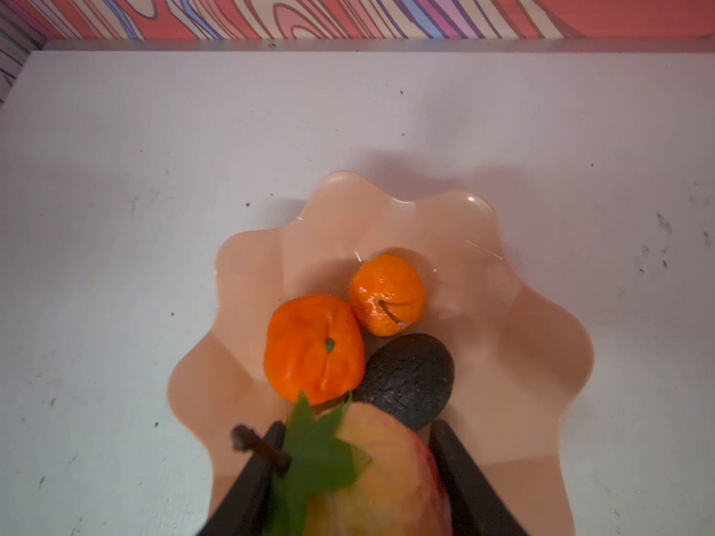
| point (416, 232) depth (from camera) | 0.225 m. |
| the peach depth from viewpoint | 0.065 m. |
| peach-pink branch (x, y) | No peach-pink branch in this image. |
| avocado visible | Yes. |
